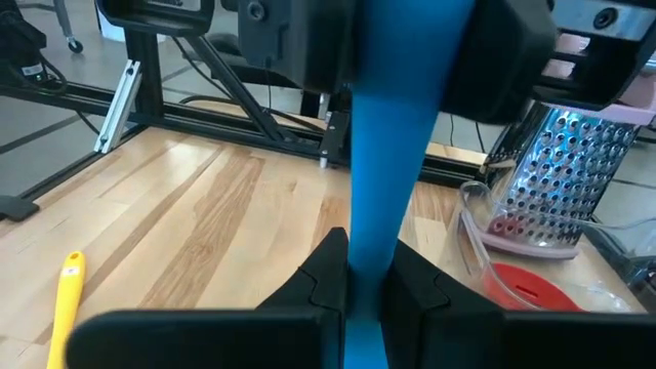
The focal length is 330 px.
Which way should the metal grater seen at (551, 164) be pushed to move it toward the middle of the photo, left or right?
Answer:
left
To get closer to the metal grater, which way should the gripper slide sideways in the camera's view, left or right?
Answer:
right
